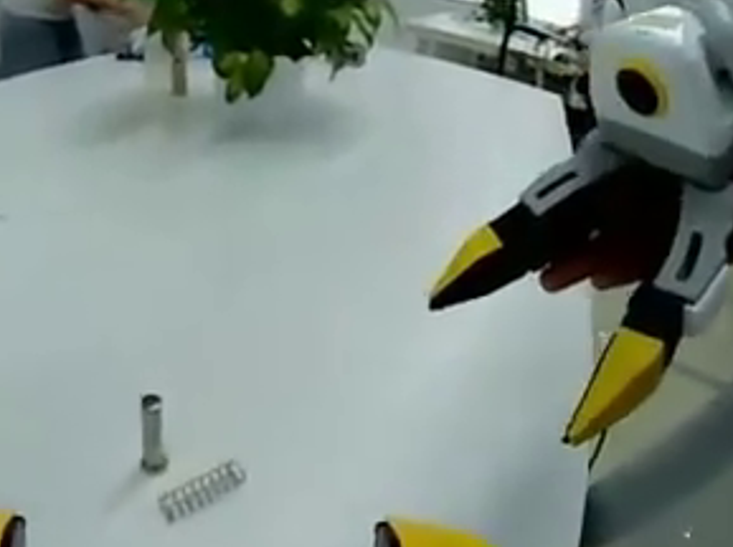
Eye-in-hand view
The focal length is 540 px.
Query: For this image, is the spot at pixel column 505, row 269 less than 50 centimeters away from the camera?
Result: Yes
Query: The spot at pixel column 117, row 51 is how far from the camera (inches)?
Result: 48.8 inches
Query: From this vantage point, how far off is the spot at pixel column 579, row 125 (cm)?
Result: 316.8 centimeters
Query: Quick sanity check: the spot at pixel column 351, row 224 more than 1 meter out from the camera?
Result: No
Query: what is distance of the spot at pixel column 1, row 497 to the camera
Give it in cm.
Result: 23.3 centimeters
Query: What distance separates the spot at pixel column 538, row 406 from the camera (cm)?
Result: 40.7 centimeters
